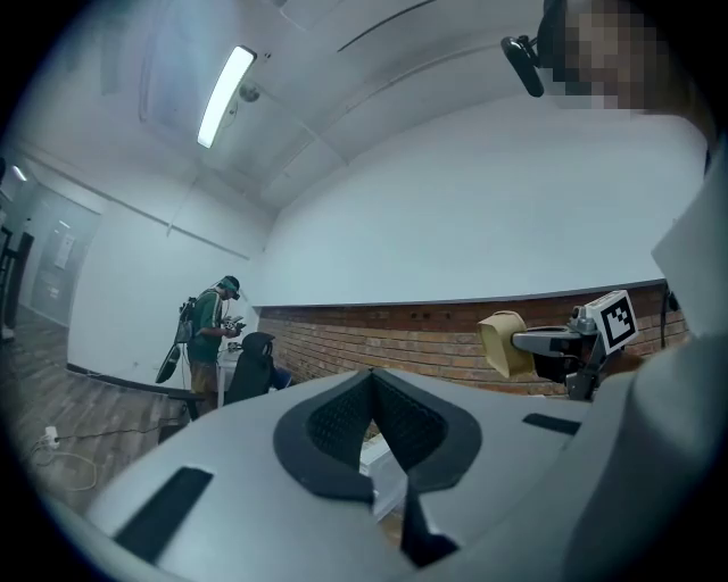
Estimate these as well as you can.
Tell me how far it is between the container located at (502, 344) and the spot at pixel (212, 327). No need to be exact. 183 cm
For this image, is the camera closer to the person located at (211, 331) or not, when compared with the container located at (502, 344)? no
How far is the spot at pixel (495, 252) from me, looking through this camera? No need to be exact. 66 cm
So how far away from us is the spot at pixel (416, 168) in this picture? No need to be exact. 110 cm
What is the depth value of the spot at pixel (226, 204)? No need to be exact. 206 cm
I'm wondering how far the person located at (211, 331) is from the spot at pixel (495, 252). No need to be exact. 206 cm
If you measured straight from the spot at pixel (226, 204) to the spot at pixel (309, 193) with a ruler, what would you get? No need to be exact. 136 cm
